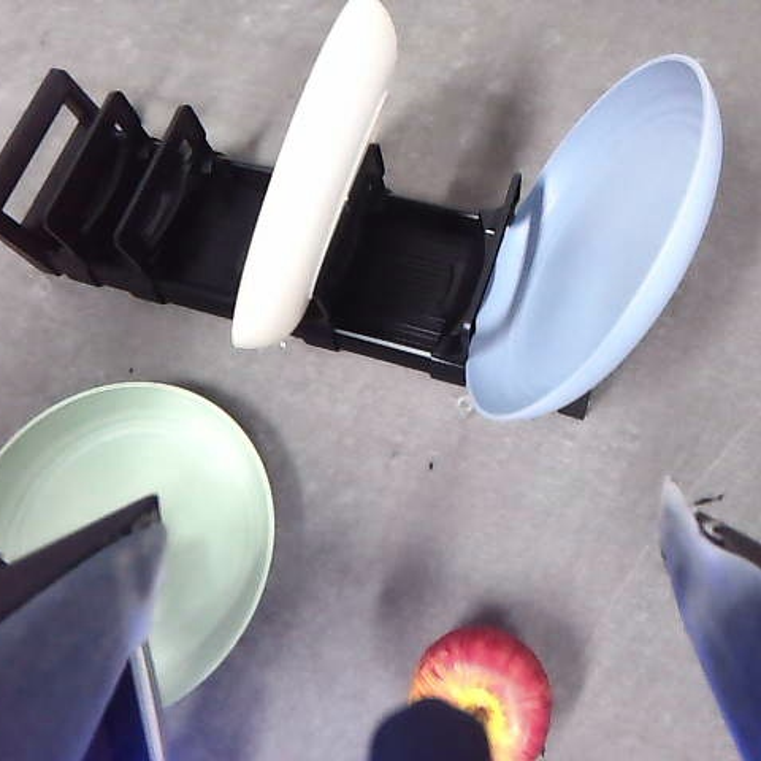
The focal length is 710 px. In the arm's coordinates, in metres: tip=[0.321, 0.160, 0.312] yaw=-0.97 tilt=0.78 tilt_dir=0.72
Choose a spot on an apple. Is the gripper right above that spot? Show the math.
Apple: pixel (482, 674)
Spot straight below the gripper: (469, 622)
Gap right in the picture ≈ 0.006 m
Gap up in the picture ≈ -0.023 m
Picture right, in the arm's axes = (cos(yaw), sin(yaw)) = (cos(-0.97), sin(-0.97)) = (0.565, -0.825)
Picture up, in the arm's axes = (-sin(yaw), cos(yaw)) = (0.825, 0.565)
Move = gap right · picture right + gap up · picture up = 0.006 · (0.565, -0.825) + (-0.023) · (0.825, 0.565) = (-0.016, -0.018) m
Target = tip + move = (0.321, 0.160) + (-0.016, -0.018) = (0.305, 0.142) m
Distance to move = √((-0.016)² + (-0.018)²) = 0.024 m
Lined up (within 0.02 m)? 0.024 ≥ 0.02, so no
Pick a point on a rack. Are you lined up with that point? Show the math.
Rack: pixel (140, 208)
Spot straight below the gripper: (469, 622)
Gap right in the picture ≈ -0.200 m
Gap up in the picture ≈ 0.242 m
Picture right, in the arm's axes = (cos(yaw), sin(yaw)) = (cos(-0.97), sin(-0.97)) = (0.565, -0.825)
Picture up, in the arm's axes = (-sin(yaw), cos(yaw)) = (0.825, 0.565)
Move = gap right · picture right + gap up · picture up = -0.200 · (0.565, -0.825) + 0.242 · (0.825, 0.565) = (0.087, 0.302) m
Target = tip + move = (0.321, 0.160) + (0.087, 0.302) = (0.408, 0.462) m
Distance to move = √(0.087² + 0.302²) = 0.314 m
Lined up (within 0.02 m)? 0.314 ≥ 0.02, so no
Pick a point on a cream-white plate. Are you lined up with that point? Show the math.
Cream-white plate: pixel (316, 167)
Spot straight below the gripper: (469, 622)
Gap right in the picture ≈ -0.056 m
Gap up in the picture ≈ 0.171 m
Picture right, in the arm's axes = (cos(yaw), sin(yaw)) = (cos(-0.97), sin(-0.97)) = (0.565, -0.825)
Picture up, in the arm's axes = (-sin(yaw), cos(yaw)) = (0.825, 0.565)
Move = gap right · picture right + gap up · picture up = -0.056 · (0.565, -0.825) + 0.171 · (0.825, 0.565) = (0.109, 0.143) m
Target = tip + move = (0.321, 0.160) + (0.109, 0.143) = (0.430, 0.303) m
Distance to move = √(0.109² + 0.143²) = 0.180 m
Lined up (within 0.02 m)? 0.180 ≥ 0.02, so no
